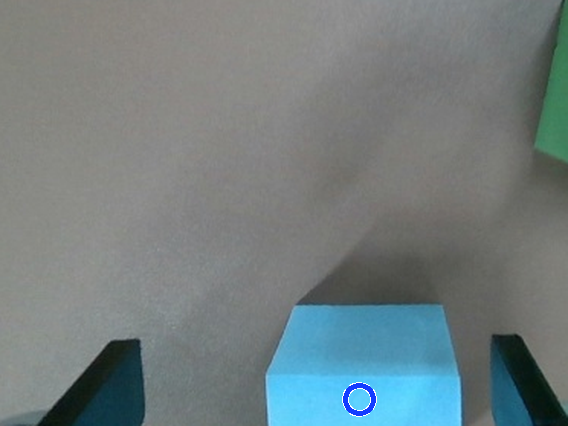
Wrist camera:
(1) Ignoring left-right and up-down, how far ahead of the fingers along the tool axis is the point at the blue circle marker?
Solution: 0.9 centimeters
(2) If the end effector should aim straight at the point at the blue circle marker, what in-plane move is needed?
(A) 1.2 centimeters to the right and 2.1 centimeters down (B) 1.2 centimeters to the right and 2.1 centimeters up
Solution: A
